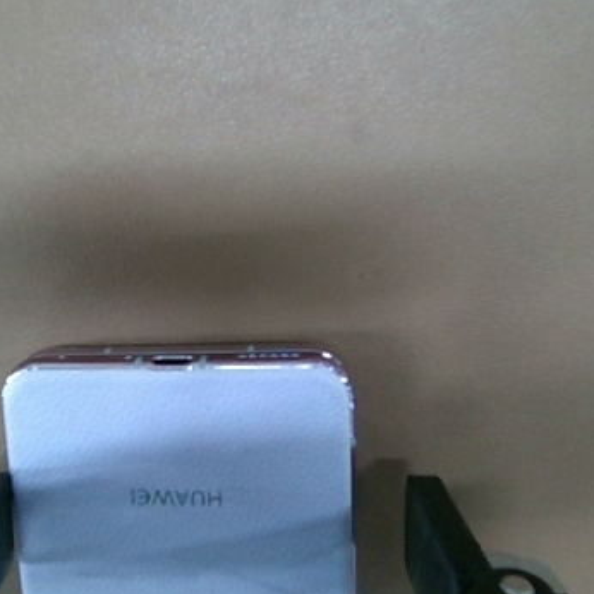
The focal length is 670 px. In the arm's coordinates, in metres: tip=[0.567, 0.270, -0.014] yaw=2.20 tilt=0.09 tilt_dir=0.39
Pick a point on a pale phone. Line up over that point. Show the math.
Pale phone: pixel (184, 472)
Going straight down, the gripper lands at: (210, 490)
Error right in the picture: about -0.003 m
Error up in the picture: about 0.017 m
Picture right, in the arm's axes = (cos(yaw), sin(yaw)) = (cos(2.20), sin(2.20)) = (-0.589, 0.808)
Picture up, in the arm's axes = (-sin(yaw), cos(yaw)) = (-0.808, -0.589)
Move = error right * picture right + error up * picture up = -0.003 * (-0.589, 0.808) + 0.017 * (-0.808, -0.589) = (-0.012, -0.012) m
New position = tip + move = (0.567, 0.270) + (-0.012, -0.012) = (0.555, 0.258) m
Length of the move = sqrt((-0.012)^2 + (-0.012)^2) = 0.017 m
Lined up to begin with (within 0.02 m)? 0.017 < 0.02, so yes
